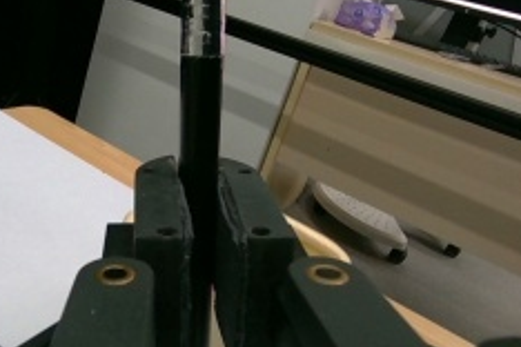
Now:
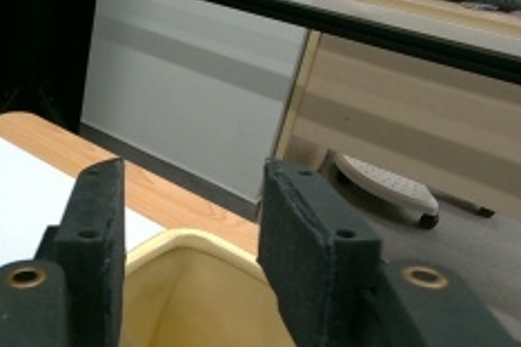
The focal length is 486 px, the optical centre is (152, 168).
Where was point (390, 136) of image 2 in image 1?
[367, 169]
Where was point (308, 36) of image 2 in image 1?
[297, 70]
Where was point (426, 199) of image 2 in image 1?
[396, 234]
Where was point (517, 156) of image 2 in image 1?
[481, 196]
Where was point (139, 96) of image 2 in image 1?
[131, 113]
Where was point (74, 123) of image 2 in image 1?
hidden
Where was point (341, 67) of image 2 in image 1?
[326, 101]
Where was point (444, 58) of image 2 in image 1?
[420, 98]
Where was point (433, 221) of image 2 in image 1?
[401, 256]
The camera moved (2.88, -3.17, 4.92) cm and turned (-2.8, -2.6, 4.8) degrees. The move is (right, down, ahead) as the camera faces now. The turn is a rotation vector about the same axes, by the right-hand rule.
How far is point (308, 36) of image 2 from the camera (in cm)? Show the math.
Match in image 1: (297, 70)
Lens distortion: small
With the camera's turn undone = (297, 70) rotated by (2.8, 2.6, -4.8) degrees = (313, 30)
Disparity in y = 30 - 36 = -6 px, too small to triangulate
Depth by eye: about 126.8 cm
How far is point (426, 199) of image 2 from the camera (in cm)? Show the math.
Match in image 1: (396, 234)
Lens distortion: small
With the camera's turn undone = (396, 234) rotated by (2.8, 2.6, -4.8) degrees = (427, 189)
Disparity in y = 189 - 199 = -10 px
Pixels from centre = 189 - 168 = 21 px
Depth = (focal length * move down - pixels from centre * move ahead) / disparity = (486 * (-3.17) - 21 * 4.92) / (-10) = (-1540.62 - 103.32) / (-10) = -1643.94 / (-10) = 164.4 cm
